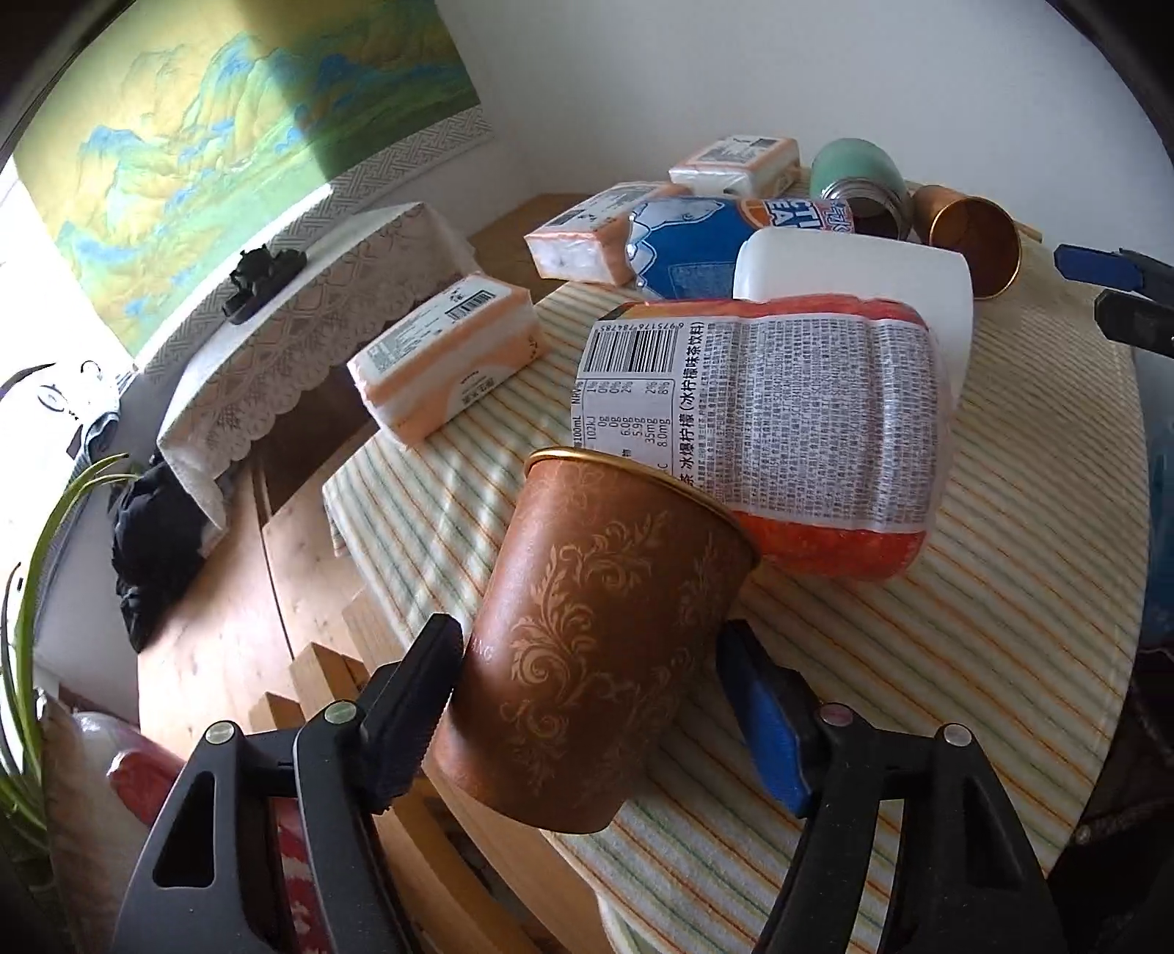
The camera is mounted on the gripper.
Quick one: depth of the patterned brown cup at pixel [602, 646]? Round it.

9 centimeters

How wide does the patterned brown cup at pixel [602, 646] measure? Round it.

5 centimeters

